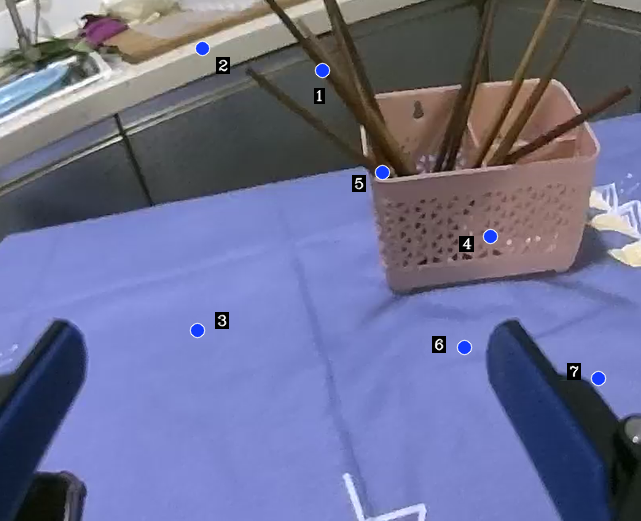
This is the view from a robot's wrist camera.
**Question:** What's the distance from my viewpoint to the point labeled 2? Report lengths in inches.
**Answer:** 25.7

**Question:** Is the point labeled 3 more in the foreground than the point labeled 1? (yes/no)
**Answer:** no

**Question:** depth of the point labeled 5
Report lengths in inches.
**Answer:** 12.2

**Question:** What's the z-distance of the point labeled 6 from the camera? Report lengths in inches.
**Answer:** 12.7

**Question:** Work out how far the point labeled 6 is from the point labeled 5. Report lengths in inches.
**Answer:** 5.2

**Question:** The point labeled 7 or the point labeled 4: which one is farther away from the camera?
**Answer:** point labeled 4

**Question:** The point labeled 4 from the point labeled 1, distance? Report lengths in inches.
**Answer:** 6.4

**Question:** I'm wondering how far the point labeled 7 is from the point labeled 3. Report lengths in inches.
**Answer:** 11.6

